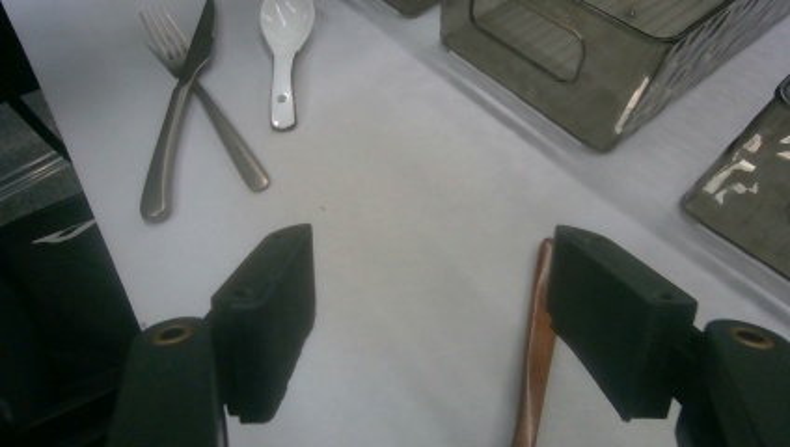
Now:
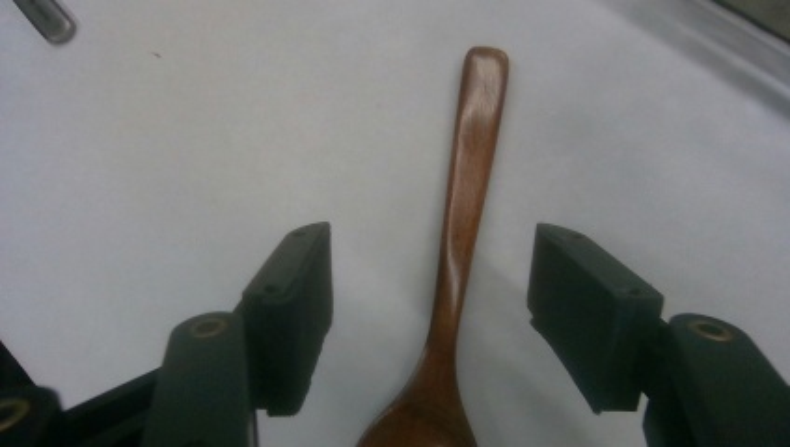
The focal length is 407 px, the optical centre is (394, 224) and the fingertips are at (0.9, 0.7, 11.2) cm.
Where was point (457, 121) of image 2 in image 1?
[534, 285]
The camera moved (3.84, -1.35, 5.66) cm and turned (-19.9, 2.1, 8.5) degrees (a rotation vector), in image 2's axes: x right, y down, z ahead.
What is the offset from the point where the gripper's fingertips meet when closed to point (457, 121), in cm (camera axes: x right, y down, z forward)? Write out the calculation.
In image 1: (534, 285)
Lens distortion: small
With the camera's turn undone = (534, 285) rotated by (19.9, -2.1, -8.5) degrees = (517, 122)
Disparity in x = 517 - 457 = 60 px
Pixels from centre = 517 - 394 = 123 px
Depth = (focal length × move right - pixels from centre × move ahead) / disparity = (407 × 3.84 - 123 × 5.66) / 60 = (1562.88 - 696.18) / 60 = 866.7 / 60 = 14.4 cm
Right of the camera = (x - centre x) × depth / focal length = (457 - 394) × 14.4 / 407 = 2.2 cm
Down from the camera = (y - centre y) × depth / focal length = (121 - 224) × 14.4 / 407 = -3.6 cm
Offset = (right, down, depth) - fingertips = (2.2, -3.6, 14.4) - (0.9, 0.7, 11.2) = (1.3, -4.3, 3.2) cm
Between the fingers? no
